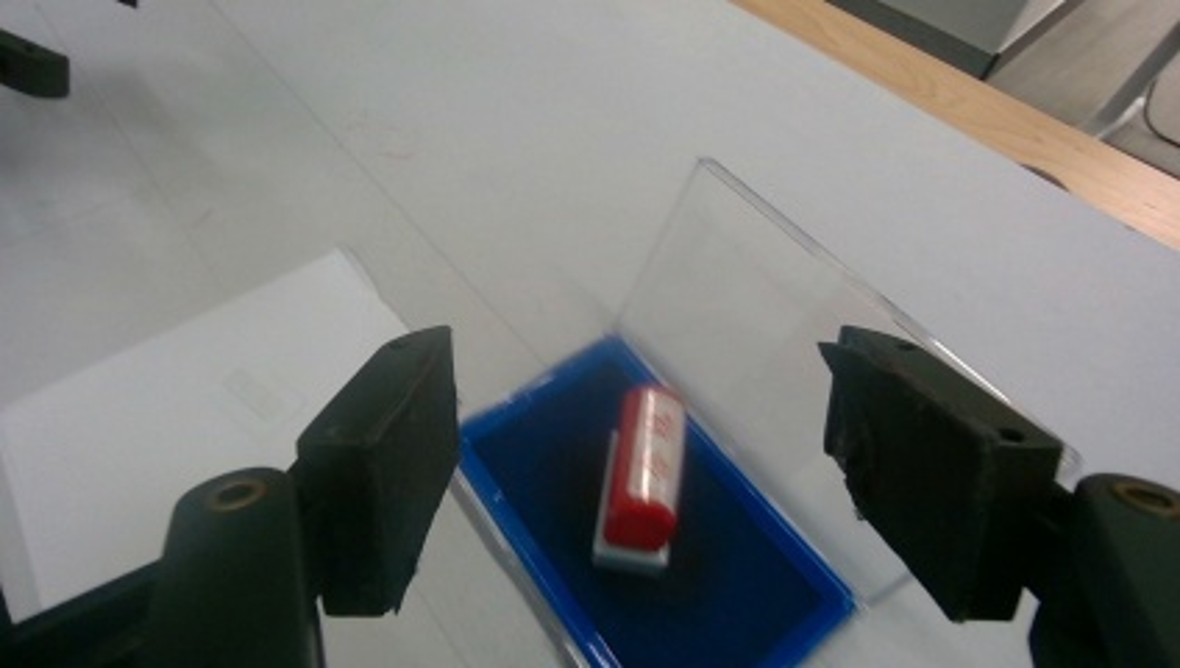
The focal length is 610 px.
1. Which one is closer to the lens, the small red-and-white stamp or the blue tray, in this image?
small red-and-white stamp
